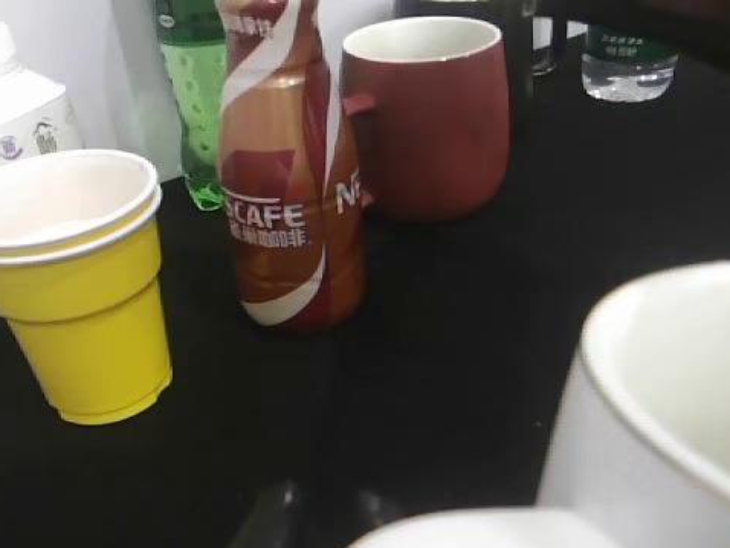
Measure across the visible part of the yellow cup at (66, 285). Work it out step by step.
Actual span ≈ 10.0 cm
Edge pixels: (38, 156), (98, 424)
Span in pixels = √((98 − 38)² + (424 − 156)²) = 275 px
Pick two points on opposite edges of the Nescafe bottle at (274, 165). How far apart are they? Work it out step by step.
Actual span ≈ 5.4 cm
Edge pixels: (217, 165), (359, 165)
Span in pixels = 359 − 217 = 142 px
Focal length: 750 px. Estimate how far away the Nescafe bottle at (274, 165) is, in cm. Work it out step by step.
Depth = focal length × actual span ÷ span in pixels = 750 × 5.4 ÷ 142 = 28.5 cm
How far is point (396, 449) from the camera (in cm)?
24.6
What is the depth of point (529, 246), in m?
0.345
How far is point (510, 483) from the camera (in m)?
0.229
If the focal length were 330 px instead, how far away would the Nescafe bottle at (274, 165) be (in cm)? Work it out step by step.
Depth = focal length × actual span ÷ span in pixels = 330 × 5.4 ÷ 142 = 12.5 cm
